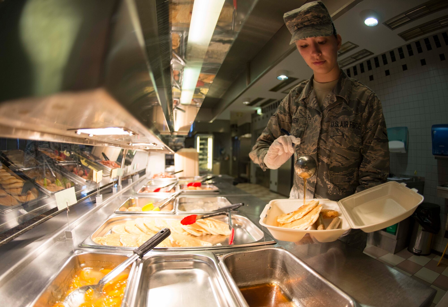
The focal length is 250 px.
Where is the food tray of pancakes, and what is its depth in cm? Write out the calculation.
Location: (178, 235)
Edge pixels: (80, 244), (272, 240)
Apparent span = √((272 - 80)² + (244 - 240)²) = 192 px
Real span ≈ 57.6 cm
Distance from the camera = focal length · real span / apparent span = 250 · 57.6 / 192 = 75.0 cm
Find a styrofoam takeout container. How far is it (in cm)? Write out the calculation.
Location: (349, 211)
Edge pixels: (260, 224), (422, 200)
Apparent span = √((422 - 260)² + (224 - 200)²) = 164 px
Real span ≈ 35.5 cm
Distance from the camera = focal length · real span / apparent span = 250 · 35.5 / 164 = 54.1 cm
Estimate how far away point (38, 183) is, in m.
0.606
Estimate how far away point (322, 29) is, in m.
0.659
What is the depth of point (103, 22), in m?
0.218
